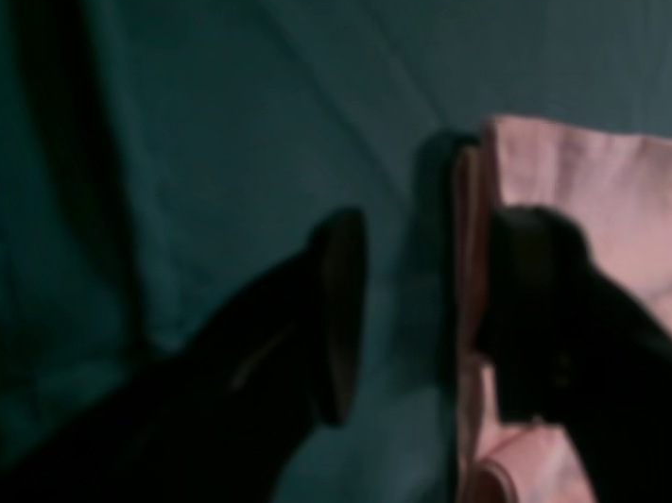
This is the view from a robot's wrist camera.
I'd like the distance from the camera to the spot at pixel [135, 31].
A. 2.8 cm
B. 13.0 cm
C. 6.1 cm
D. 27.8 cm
B
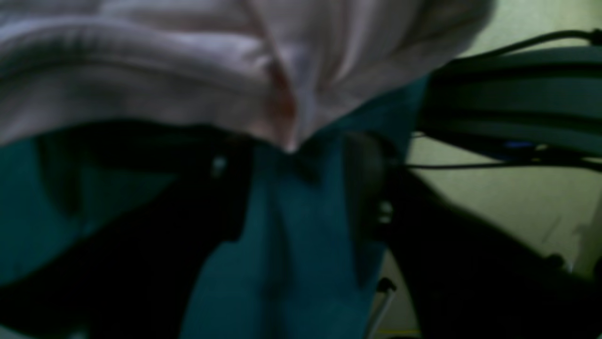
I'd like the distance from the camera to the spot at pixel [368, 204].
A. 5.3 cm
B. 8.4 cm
B
